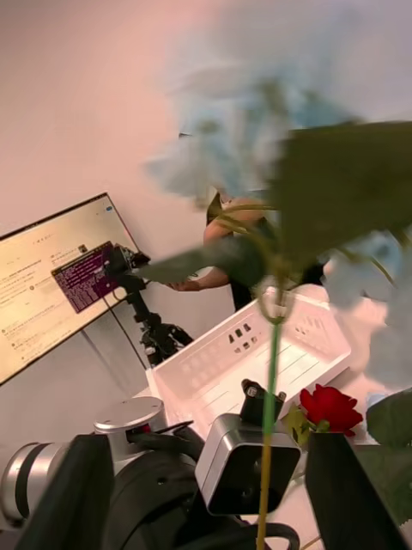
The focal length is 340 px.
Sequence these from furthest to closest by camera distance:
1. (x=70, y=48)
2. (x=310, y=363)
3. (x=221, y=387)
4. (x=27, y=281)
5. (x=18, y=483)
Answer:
(x=70, y=48), (x=27, y=281), (x=221, y=387), (x=310, y=363), (x=18, y=483)

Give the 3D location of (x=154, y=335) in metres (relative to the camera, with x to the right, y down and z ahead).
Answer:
(-0.145, 0.184, 1.048)

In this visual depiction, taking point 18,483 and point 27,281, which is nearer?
point 18,483

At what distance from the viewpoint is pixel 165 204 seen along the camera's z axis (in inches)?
93.46

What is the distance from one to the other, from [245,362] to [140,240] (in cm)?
169.8

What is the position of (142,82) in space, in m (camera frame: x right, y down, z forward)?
(-0.384, -1.264, 2.190)

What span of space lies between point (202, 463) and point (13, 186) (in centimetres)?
231.1

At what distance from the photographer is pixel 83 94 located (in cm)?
210.7

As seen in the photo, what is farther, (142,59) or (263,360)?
(142,59)

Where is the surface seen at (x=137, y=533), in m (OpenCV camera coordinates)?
(-0.035, 0.142, 0.184)

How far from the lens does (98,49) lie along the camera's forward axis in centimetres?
208.0

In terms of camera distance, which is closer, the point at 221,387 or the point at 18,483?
the point at 18,483

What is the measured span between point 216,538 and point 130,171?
2320mm

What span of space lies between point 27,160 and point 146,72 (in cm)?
94.6

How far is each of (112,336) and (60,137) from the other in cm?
133.6

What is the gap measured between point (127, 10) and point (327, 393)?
98.17 inches

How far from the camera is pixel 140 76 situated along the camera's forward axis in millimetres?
2178

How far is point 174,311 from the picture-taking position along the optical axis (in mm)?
2481

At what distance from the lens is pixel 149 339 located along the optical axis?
3.477 feet

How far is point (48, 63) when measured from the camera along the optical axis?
202.3 centimetres

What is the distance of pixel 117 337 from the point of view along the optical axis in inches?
91.95

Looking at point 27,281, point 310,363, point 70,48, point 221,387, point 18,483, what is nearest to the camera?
point 18,483

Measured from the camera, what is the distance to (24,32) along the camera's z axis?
1.961 meters
